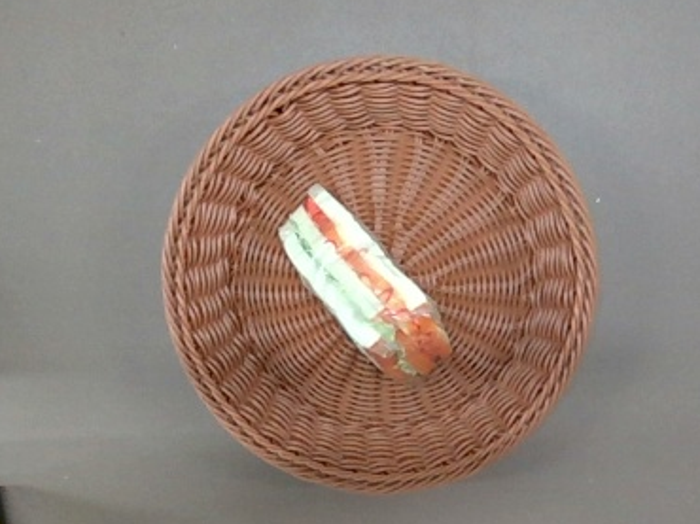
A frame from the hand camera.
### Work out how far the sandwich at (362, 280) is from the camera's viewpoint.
17.4 inches

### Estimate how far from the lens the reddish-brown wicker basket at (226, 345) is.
20.9 inches

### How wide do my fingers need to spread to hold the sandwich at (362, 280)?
1.9 inches

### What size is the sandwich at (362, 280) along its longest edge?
5.8 inches

